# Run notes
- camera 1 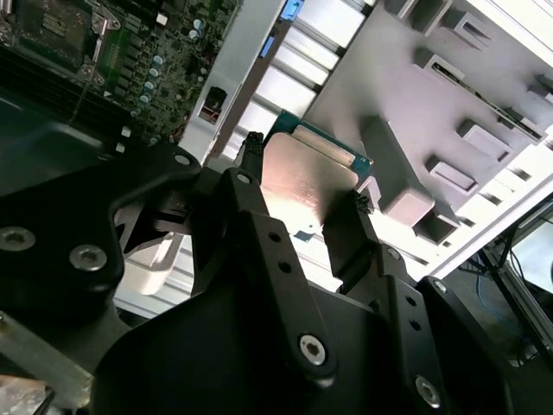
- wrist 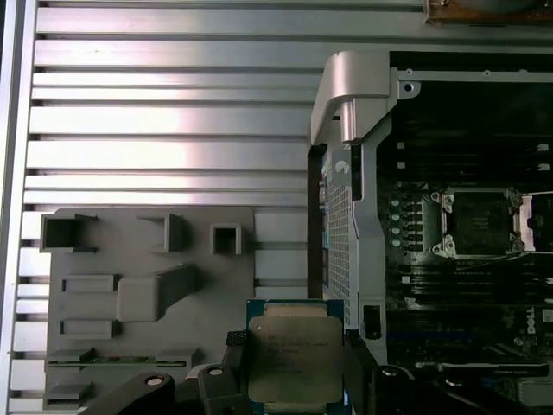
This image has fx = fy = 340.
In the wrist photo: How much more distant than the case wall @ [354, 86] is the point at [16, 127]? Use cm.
~17.2 cm.
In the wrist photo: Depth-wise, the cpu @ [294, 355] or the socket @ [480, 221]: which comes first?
The cpu.
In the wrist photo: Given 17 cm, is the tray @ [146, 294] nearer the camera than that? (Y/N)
N.
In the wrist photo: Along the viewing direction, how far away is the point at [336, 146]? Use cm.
~30.1 cm.
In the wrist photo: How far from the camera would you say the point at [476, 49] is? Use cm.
~39.5 cm.
